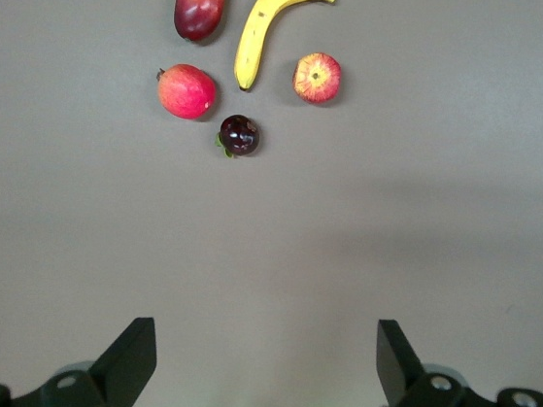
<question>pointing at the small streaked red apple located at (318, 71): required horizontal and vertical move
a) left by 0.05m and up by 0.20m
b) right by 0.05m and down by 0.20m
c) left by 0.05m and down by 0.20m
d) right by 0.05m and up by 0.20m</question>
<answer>d)</answer>
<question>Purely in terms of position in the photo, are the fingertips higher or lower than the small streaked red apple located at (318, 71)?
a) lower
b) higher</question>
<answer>a)</answer>
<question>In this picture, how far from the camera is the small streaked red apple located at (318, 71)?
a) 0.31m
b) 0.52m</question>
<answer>b)</answer>
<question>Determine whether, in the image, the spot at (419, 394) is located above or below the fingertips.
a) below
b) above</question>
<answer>a)</answer>
